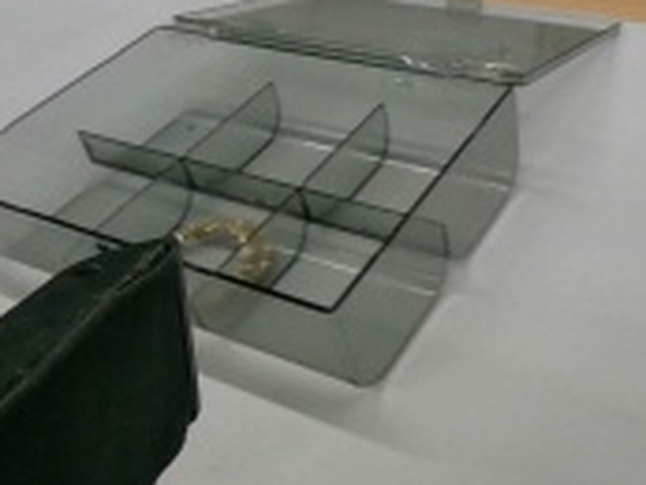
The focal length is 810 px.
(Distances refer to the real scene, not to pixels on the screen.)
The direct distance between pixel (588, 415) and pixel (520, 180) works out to 11.6 centimeters.
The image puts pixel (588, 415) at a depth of 23.3 centimeters.
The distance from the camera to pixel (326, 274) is 30.4 centimeters.
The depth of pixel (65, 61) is 48.8 centimeters.
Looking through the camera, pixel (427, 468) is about 23.4 centimeters away.
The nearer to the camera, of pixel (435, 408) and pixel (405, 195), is pixel (435, 408).
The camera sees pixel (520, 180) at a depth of 32.0 centimeters.
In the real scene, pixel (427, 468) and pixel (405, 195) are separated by 12.6 centimeters, point to point.
